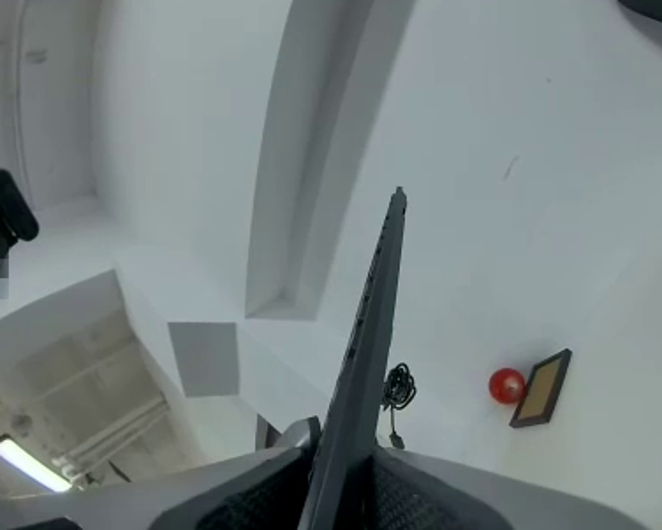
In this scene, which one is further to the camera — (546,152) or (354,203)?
(354,203)

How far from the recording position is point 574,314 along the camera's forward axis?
0.314 metres

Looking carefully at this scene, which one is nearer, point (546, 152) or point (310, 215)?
point (546, 152)

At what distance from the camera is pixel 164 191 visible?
576 millimetres

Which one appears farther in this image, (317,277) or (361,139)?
(317,277)

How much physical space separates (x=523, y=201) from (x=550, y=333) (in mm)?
205

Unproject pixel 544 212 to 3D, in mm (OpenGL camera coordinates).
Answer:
(303, 86, -325)

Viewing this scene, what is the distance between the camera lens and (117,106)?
48.5cm

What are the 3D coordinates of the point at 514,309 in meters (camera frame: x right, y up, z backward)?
(0.287, -0.060, -0.363)

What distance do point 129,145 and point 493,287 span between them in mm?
807

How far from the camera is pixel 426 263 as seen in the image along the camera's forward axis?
423 mm

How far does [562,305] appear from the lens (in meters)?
0.323

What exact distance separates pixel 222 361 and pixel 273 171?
452mm

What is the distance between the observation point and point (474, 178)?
37.0cm

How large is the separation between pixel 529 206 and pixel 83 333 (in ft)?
3.910

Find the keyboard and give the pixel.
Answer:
(365,338)

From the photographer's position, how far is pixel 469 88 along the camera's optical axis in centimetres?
34.7

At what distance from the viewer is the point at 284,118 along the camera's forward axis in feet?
1.474
